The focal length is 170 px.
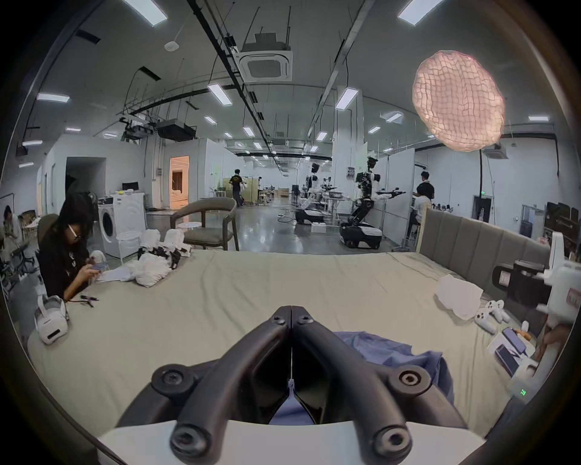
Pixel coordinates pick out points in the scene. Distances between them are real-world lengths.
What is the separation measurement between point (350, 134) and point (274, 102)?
3.33 metres

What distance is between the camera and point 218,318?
0.46m

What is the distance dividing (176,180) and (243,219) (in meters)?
4.30

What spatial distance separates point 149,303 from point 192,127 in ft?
25.59

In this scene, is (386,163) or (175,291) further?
(386,163)

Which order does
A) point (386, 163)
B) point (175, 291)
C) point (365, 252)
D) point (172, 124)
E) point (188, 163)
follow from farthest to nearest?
point (188, 163)
point (172, 124)
point (386, 163)
point (365, 252)
point (175, 291)

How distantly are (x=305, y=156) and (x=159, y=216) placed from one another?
6.41 m

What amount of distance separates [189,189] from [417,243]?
7.78 metres

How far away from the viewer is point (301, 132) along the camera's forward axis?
24.524ft

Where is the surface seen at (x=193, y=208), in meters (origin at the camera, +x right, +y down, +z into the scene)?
(-0.997, -0.253, 1.575)

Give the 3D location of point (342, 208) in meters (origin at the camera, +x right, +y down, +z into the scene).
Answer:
(1.754, -0.812, 5.590)

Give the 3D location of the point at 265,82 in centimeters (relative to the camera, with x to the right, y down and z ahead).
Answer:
(-90.5, -533.4, 450.7)

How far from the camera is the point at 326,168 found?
7.37 metres

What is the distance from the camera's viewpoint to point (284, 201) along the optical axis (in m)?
7.38

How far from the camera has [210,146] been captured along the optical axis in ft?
19.88

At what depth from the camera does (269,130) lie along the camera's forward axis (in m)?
7.60

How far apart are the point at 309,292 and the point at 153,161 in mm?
7897

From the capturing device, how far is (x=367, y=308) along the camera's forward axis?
53.7 cm

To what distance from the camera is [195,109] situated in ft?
16.23

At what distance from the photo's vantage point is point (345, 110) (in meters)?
5.05

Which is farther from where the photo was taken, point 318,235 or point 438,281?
point 318,235

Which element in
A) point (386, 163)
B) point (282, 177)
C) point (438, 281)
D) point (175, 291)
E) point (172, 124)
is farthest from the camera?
point (282, 177)

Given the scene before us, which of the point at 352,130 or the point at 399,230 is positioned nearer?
the point at 399,230
